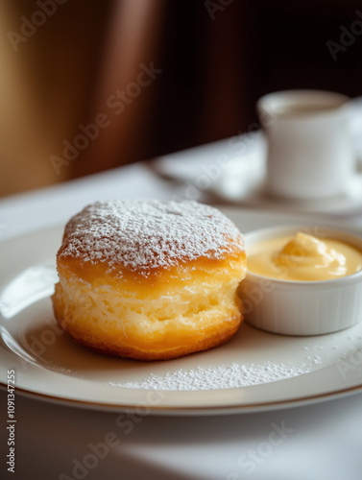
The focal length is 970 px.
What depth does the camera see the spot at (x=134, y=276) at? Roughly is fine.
39 cm
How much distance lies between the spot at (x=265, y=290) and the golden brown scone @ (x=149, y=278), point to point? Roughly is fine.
6 cm
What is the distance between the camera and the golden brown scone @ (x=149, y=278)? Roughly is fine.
38 cm
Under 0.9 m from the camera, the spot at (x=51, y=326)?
yep
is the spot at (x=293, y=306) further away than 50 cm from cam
nope
